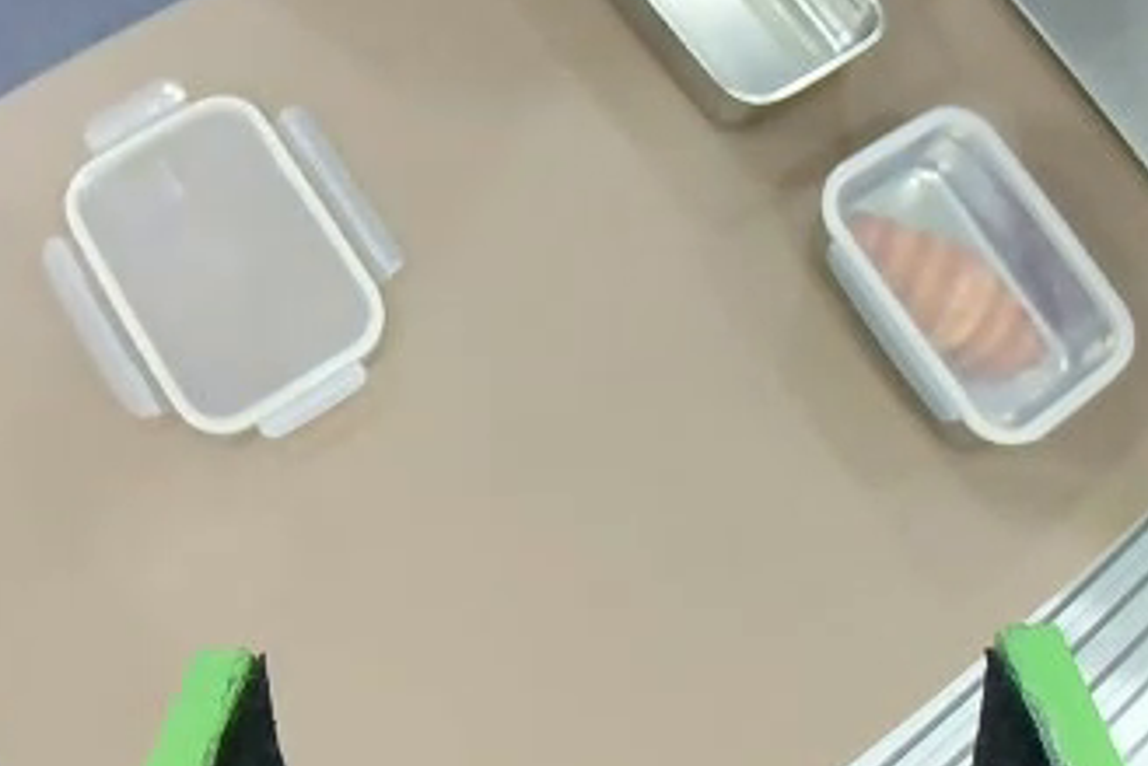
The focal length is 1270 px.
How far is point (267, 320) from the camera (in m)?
0.685
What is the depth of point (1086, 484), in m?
0.744
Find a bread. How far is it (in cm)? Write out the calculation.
Position in the image: (946, 285)
Edge pixels: (891, 221), (1018, 370)
Span in pixels = √((1018 - 891)² + (370 - 221)²) = 196 px
Physical span ≈ 12.1 cm
Distance from the camera = focal length · physical span / span in pixels = 1270 · 12.1 / 196 = 78.4 cm
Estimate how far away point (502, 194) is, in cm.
73.6
